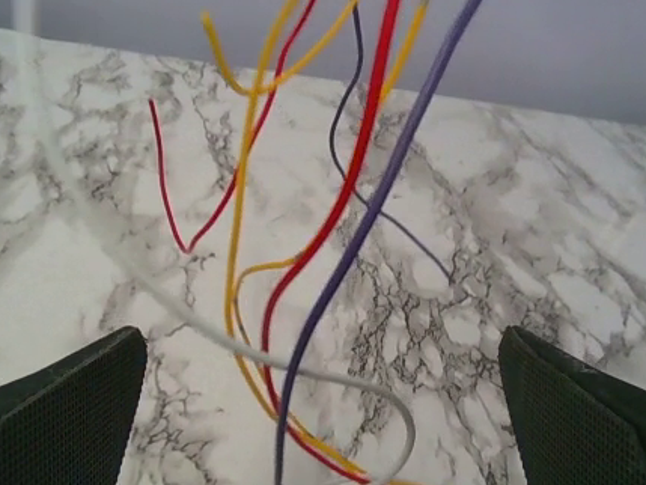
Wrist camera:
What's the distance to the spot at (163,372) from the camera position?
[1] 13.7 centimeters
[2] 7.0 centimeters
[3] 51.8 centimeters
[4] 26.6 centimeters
[4]
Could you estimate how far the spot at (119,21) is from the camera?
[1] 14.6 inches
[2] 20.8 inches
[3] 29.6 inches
[2]
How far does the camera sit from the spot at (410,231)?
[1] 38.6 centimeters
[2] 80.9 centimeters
[1]
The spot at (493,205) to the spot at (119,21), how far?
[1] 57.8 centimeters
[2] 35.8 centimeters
[2]
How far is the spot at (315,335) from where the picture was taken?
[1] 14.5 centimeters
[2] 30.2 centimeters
[2]
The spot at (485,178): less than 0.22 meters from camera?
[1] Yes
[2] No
[2]
